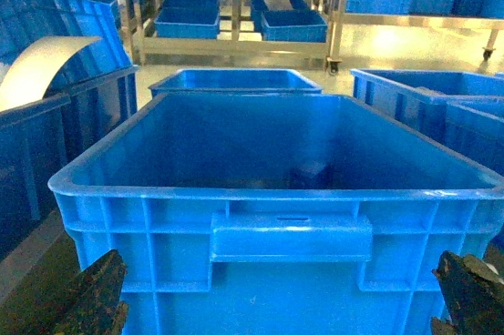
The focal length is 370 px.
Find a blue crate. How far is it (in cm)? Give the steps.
Position in the image: (255, 208)
Edge pixels: (70, 234), (499, 228)
Apparent size = √((499 - 70)² + (234 - 228)²) = 429 px
Actual size ≈ 29.1 cm
Distance = focal length × actual size / apparent size = 370 × 29.1 / 429 = 25.1 cm
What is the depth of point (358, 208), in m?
0.234
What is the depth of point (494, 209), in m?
0.246
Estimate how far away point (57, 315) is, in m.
0.073
